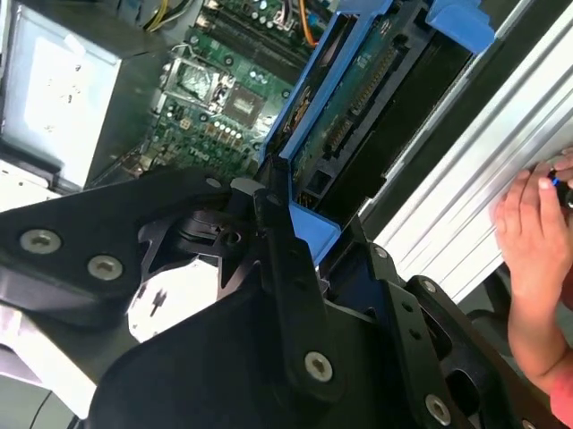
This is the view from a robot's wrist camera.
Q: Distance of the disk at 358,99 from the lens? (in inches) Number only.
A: 4.6
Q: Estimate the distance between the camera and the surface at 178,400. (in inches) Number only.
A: 2.2
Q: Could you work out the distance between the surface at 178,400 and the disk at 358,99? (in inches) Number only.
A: 3.9
